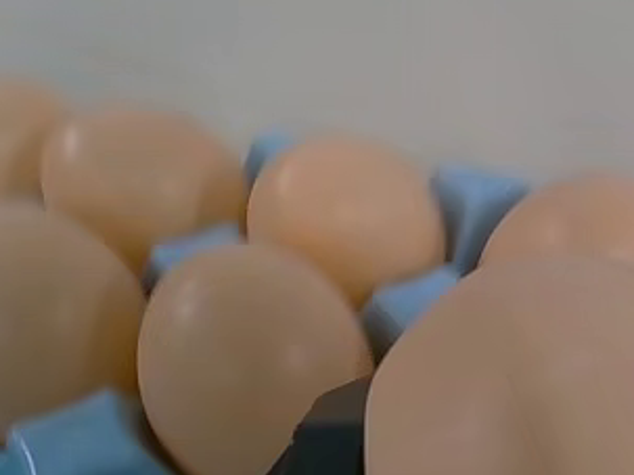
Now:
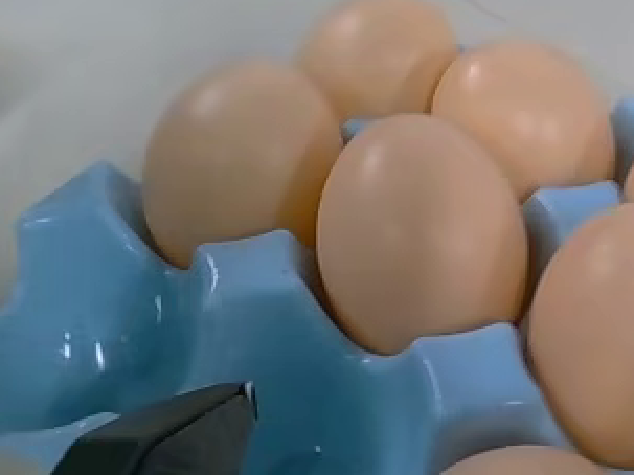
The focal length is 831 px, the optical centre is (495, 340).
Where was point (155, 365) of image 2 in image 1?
out of view
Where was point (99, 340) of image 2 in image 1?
out of view
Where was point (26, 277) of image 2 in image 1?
out of view
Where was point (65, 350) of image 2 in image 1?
out of view
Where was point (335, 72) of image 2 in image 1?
out of view
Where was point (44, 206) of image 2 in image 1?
out of view
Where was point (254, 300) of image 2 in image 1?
out of view
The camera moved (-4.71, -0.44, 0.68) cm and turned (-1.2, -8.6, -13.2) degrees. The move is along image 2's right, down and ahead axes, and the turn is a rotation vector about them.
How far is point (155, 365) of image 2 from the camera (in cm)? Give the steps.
Match in image 1: out of view, so can't triangulate
Depth ≈ 16.3 cm
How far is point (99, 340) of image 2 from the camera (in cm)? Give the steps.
Match in image 1: out of view, so can't triangulate
Depth ≈ 16.0 cm
